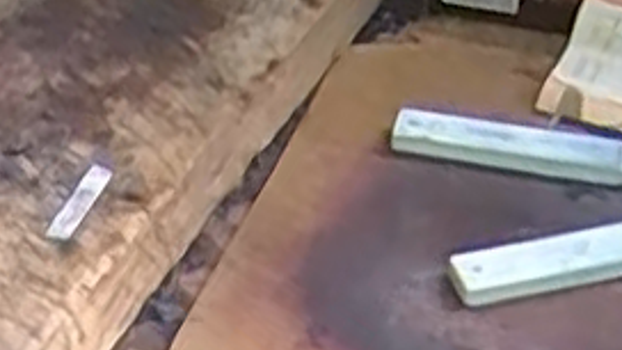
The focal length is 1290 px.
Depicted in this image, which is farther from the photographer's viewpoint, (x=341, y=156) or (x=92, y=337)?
(x=341, y=156)

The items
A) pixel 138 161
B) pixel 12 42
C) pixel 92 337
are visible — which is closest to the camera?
pixel 92 337

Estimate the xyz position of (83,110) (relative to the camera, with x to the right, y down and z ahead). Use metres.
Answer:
(-0.074, -0.021, 0.415)

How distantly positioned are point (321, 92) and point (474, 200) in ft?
0.219

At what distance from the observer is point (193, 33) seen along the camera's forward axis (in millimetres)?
444

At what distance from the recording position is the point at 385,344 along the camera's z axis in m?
0.359

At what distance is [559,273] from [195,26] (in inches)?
6.06

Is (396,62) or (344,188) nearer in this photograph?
(344,188)

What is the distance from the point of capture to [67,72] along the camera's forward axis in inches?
16.92

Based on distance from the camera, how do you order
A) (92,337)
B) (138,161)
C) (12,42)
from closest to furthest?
(92,337)
(138,161)
(12,42)

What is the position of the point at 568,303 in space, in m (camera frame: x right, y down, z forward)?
(0.070, 0.035, 0.369)

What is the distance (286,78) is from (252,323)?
0.318 feet

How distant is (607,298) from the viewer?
0.371m

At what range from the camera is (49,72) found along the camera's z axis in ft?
1.410

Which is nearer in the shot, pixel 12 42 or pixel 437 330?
pixel 437 330

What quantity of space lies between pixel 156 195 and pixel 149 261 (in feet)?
0.070

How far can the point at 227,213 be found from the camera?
40.2 centimetres

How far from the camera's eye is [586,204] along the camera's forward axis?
0.400m

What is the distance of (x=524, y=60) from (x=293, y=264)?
12.8 centimetres

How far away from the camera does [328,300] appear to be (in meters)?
0.371

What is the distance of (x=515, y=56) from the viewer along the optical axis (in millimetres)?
459

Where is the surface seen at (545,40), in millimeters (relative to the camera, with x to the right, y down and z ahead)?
(82, -47, 462)

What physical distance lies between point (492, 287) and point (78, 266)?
0.115m
